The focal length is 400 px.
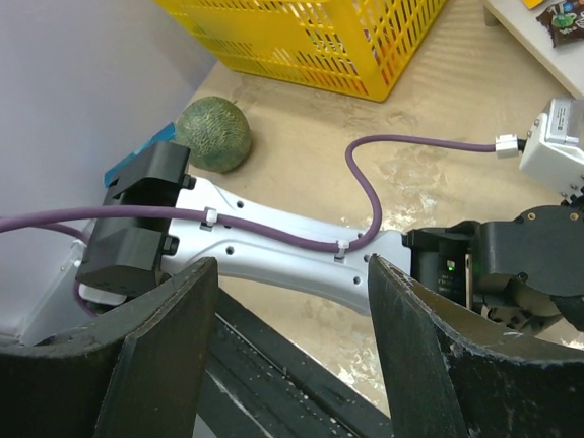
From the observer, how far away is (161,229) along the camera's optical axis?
265 mm

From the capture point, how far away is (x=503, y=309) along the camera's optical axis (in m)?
0.263

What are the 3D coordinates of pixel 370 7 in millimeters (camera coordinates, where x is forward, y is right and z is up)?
(465, 92, 249)

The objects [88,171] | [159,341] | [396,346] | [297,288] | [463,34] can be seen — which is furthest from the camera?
[88,171]

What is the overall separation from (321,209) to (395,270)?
1.464 feet

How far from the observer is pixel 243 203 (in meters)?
0.279

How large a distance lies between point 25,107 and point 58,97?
5.4cm

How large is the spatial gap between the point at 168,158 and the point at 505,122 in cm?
42.0

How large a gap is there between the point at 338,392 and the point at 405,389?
39.2cm

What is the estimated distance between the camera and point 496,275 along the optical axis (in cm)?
23.4

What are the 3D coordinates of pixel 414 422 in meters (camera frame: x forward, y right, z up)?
(0.091, 0.028, -0.047)

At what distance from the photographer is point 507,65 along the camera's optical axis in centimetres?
51.9

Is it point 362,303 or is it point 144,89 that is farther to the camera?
point 144,89

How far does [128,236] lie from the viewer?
0.249 m

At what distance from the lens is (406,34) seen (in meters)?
0.551

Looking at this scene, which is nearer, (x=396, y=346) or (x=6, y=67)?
(x=396, y=346)

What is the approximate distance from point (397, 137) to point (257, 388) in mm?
380

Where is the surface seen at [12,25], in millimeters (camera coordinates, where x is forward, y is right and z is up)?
(617, -436, 301)

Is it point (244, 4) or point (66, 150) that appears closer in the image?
point (244, 4)

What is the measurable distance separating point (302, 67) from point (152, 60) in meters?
0.356

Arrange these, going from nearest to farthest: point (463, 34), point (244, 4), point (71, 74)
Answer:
point (244, 4), point (463, 34), point (71, 74)

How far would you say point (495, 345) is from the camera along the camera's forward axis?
0.067 m

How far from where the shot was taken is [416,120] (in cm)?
55.4
